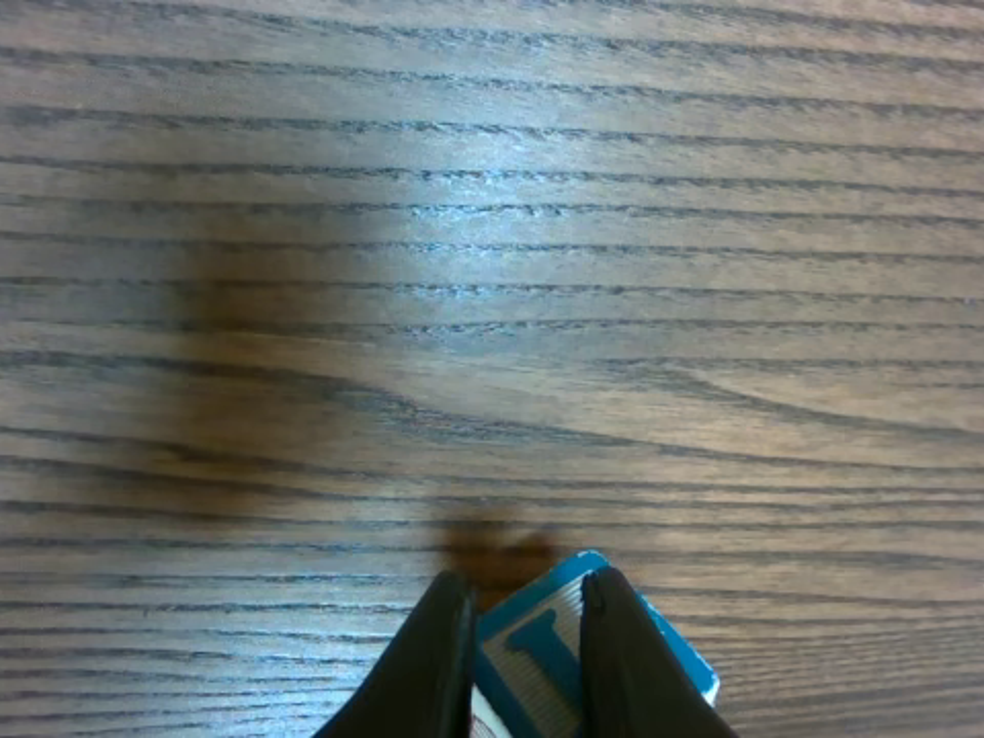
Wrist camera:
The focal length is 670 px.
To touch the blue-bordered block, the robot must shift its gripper 0.002 metres right, 0.005 metres down and 0.005 metres back.
